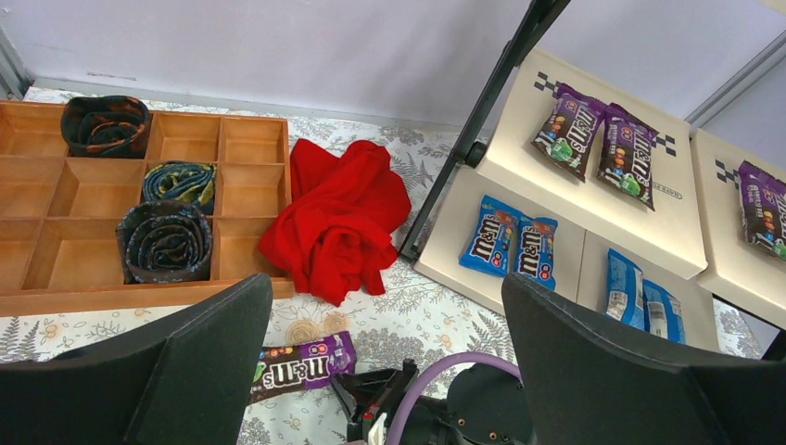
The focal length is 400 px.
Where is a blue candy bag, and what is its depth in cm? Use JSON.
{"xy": [626, 277], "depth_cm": 58.0}
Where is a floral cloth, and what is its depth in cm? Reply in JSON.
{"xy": [421, 324], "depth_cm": 51.2}
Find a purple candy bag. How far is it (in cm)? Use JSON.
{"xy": [564, 139], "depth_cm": 38.9}
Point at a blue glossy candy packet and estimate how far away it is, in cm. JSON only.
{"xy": [487, 252], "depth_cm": 54.1}
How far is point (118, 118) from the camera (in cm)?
50.6
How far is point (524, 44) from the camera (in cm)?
36.6
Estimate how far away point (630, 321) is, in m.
0.546
